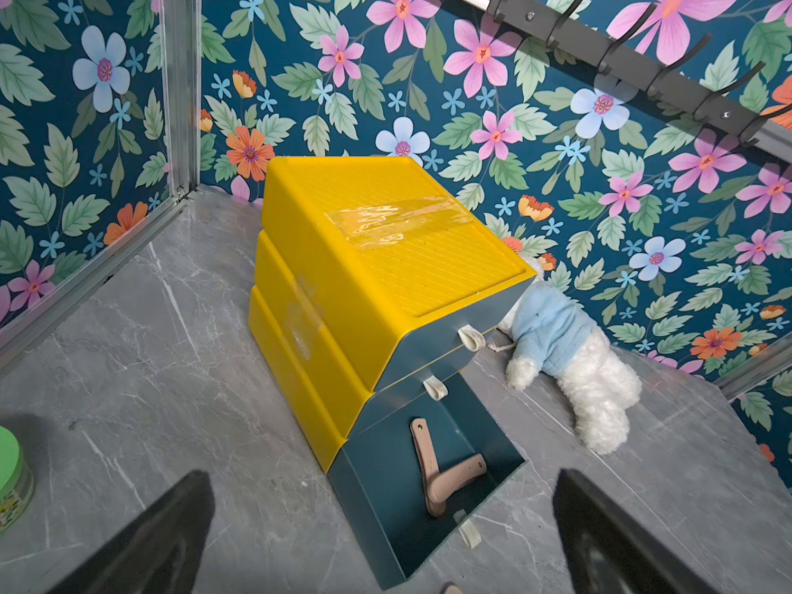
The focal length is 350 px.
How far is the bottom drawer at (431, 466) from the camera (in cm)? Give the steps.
True span ≈ 19.5 cm
Opposite edges: (352, 526), (493, 420)
Span in pixels = √((493 − 352)² + (526 − 420)²) = 176 px
Depth = focal length × true span / span in pixels = 350 × 19.5 / 176 = 38.8 cm
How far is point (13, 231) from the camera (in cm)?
37.9
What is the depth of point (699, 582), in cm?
6.6
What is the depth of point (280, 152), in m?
0.605
